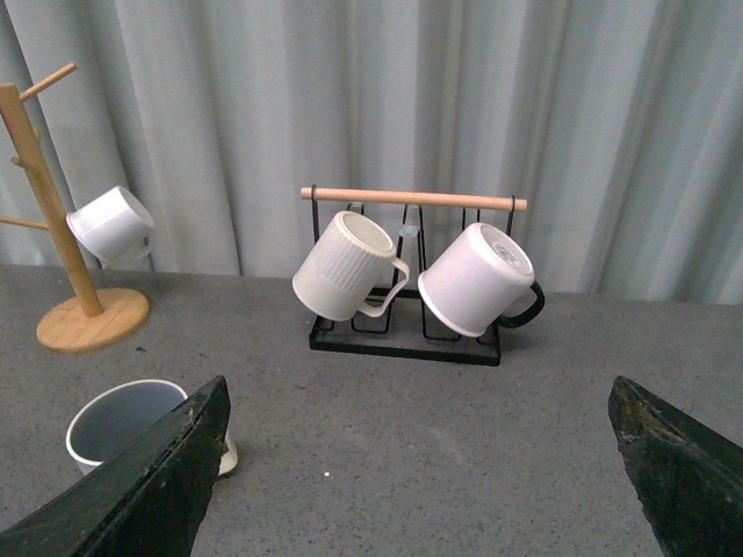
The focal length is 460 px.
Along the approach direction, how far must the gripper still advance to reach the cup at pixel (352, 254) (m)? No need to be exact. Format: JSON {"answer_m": 0.35}
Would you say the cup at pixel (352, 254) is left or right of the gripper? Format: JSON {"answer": "left"}
